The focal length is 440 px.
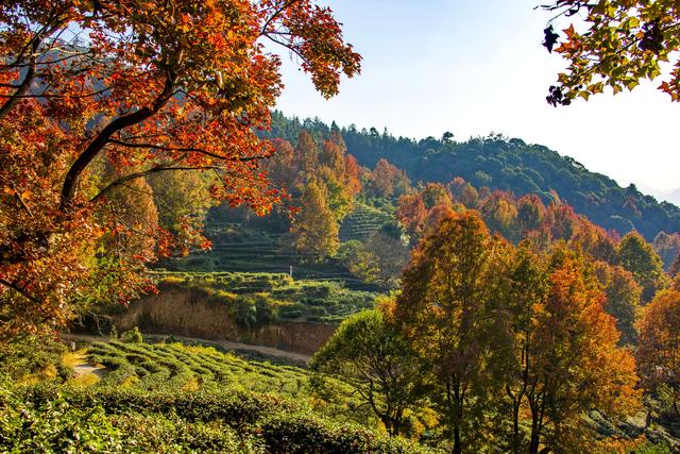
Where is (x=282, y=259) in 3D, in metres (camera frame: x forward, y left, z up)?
(60.16, 7.95, -4.52)

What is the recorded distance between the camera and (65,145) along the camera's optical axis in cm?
809

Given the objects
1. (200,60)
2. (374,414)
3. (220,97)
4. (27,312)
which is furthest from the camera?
(374,414)

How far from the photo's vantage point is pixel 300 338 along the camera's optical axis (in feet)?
120

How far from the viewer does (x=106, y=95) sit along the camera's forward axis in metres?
7.93

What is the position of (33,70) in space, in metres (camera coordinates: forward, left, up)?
(6.79, 4.75, 2.42)

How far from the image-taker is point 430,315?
634 inches

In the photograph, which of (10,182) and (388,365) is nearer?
(10,182)

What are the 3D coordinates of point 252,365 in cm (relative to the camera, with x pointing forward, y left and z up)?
(2881, 576, -908)

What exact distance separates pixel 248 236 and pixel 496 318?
5502 centimetres

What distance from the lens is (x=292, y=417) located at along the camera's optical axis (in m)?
11.1

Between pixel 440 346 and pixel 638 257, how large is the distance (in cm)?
6081

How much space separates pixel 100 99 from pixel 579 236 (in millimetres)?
73617

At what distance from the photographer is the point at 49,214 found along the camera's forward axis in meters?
5.91

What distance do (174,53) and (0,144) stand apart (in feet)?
14.9

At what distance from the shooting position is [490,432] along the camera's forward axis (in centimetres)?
1555

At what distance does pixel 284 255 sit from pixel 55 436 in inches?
2224

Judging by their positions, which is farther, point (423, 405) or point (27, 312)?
point (423, 405)

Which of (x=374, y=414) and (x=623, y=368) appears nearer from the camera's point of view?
(x=623, y=368)

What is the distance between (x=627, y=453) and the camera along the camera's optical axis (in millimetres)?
18750

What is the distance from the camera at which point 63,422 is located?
219 inches

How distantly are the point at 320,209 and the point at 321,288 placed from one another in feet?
50.3

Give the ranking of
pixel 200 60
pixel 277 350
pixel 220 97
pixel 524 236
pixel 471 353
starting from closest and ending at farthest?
pixel 200 60 → pixel 220 97 → pixel 471 353 → pixel 277 350 → pixel 524 236
